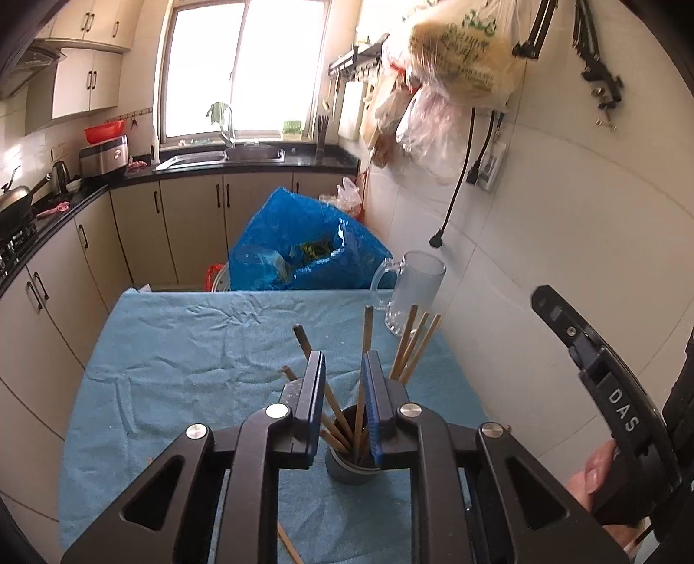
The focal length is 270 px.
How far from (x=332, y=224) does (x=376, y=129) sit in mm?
401

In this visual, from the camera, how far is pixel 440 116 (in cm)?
51.6

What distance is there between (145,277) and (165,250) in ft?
0.937

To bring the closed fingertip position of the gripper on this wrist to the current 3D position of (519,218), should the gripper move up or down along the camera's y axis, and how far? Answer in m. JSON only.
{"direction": "up", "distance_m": 0.175}

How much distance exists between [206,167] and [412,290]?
4.061ft

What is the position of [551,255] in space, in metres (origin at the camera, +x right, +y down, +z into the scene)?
(0.362, -0.060, 0.360)

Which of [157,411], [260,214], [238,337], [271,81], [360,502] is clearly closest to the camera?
[360,502]

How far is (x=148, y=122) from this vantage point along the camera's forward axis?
1189 millimetres

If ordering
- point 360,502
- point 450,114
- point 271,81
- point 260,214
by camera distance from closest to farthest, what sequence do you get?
point 360,502
point 450,114
point 260,214
point 271,81

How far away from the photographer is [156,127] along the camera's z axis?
1.229 meters

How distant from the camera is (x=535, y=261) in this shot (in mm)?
397

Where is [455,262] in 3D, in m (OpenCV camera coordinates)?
(0.285, -0.071, 0.638)

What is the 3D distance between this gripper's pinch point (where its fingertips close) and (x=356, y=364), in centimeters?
32.4

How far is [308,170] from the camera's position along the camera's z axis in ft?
4.182

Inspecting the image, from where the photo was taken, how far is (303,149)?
5.362 feet

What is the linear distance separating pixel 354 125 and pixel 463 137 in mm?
952

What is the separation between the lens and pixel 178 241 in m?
1.306

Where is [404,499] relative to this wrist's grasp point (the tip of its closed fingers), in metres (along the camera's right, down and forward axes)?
(0.079, 0.240, 0.133)

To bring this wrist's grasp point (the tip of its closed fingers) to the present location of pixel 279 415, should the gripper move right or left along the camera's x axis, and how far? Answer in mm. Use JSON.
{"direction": "left", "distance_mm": 20}

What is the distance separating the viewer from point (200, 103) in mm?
1340

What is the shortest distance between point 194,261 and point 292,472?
1.466m

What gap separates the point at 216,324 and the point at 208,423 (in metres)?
0.198

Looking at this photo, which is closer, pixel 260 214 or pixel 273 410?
pixel 273 410

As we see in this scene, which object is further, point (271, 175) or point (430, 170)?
point (271, 175)

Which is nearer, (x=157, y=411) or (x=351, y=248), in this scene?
(x=157, y=411)

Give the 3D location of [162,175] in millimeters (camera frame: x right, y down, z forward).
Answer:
(-951, -597, 1059)

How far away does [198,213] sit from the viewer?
1.246 meters
